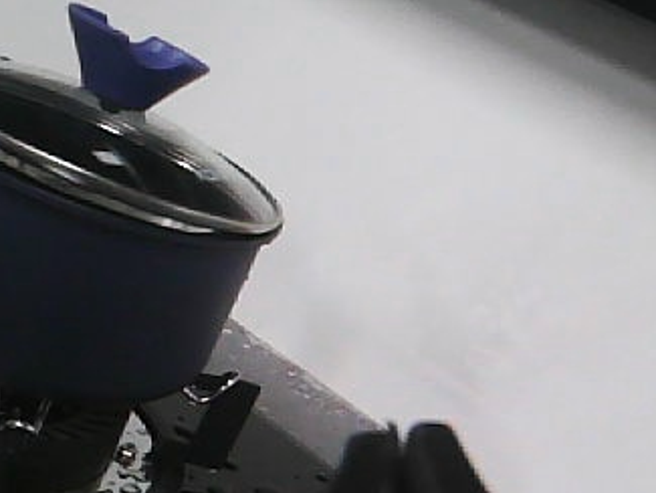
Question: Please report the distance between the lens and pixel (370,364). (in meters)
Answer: approximately 0.68m

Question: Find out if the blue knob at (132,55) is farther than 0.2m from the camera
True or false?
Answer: true

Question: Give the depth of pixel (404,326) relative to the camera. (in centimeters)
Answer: approximately 67cm

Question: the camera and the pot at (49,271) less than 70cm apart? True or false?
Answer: true

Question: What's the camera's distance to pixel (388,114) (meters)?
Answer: approximately 0.67m

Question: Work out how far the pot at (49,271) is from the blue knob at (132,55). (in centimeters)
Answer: approximately 10cm

